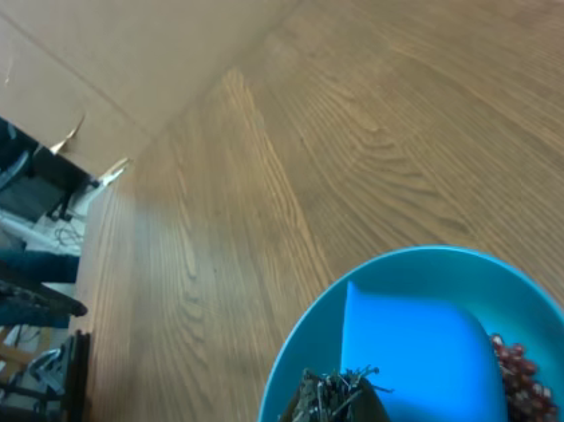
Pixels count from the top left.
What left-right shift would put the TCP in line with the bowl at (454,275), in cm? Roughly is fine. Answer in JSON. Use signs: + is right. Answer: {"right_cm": 6}
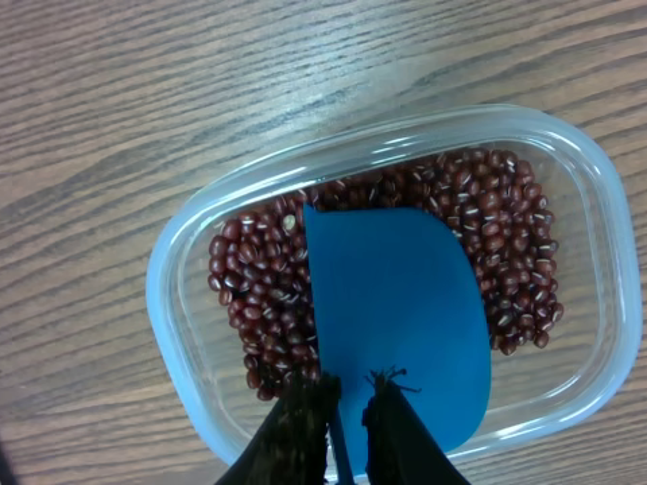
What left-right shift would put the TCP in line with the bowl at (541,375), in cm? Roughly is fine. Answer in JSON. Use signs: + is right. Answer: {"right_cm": 10}
